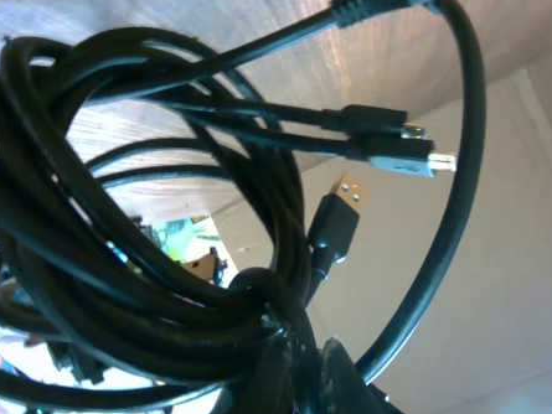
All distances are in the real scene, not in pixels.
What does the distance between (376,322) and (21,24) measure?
36.27 inches

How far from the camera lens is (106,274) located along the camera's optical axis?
91 millimetres

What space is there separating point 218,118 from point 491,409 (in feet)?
3.46

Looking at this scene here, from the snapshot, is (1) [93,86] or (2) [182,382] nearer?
(2) [182,382]

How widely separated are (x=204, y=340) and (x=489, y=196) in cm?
90.6

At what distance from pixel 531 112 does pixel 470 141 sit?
0.90m

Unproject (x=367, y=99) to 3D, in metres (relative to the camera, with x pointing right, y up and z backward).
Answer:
(0.112, 0.130, -0.483)

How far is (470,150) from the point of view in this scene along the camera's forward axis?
10.5 centimetres

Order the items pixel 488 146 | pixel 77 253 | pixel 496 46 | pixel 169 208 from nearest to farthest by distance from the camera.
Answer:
pixel 77 253
pixel 496 46
pixel 169 208
pixel 488 146

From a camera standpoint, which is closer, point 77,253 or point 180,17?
point 77,253

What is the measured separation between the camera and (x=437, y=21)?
0.32 meters

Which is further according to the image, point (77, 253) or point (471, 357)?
point (471, 357)

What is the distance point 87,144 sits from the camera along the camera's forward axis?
0.27m

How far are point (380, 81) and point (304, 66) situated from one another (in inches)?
6.30

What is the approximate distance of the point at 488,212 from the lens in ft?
2.82

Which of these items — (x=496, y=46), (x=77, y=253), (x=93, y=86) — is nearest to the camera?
(x=77, y=253)

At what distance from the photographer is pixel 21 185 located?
8.9 cm

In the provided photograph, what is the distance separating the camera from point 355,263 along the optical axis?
0.94 metres

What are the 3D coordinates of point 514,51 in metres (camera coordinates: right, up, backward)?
(0.359, 0.235, -0.577)

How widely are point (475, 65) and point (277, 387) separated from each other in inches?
3.95

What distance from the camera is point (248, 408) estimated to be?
0.06 meters

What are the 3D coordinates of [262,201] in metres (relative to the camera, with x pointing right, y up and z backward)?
(-0.004, 0.002, -0.139)

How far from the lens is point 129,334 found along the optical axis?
0.10 metres
